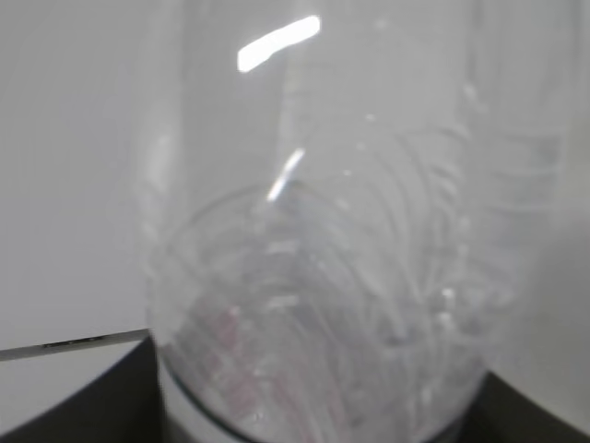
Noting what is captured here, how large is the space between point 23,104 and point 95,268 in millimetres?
128

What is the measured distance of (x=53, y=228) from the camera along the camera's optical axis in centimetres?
32.8

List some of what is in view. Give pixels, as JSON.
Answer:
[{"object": "clear ribbed bottle", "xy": [323, 277]}]

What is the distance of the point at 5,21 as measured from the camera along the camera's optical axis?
0.331m

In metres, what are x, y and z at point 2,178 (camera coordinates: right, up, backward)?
(-0.207, 0.020, -0.324)

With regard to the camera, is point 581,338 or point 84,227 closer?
point 581,338

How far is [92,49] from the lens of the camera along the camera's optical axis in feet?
1.137

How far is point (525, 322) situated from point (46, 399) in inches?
12.40

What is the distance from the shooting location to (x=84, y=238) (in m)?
0.333

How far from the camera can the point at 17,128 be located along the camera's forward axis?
1.074 ft

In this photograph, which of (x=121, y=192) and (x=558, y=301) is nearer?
(x=558, y=301)

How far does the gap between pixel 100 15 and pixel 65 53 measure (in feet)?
0.133

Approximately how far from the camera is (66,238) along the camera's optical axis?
1.081ft

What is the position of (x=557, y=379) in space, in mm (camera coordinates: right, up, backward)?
(132, -87, -231)

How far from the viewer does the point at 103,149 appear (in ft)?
1.122

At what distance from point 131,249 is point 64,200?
5.9 cm

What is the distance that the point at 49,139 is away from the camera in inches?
13.05
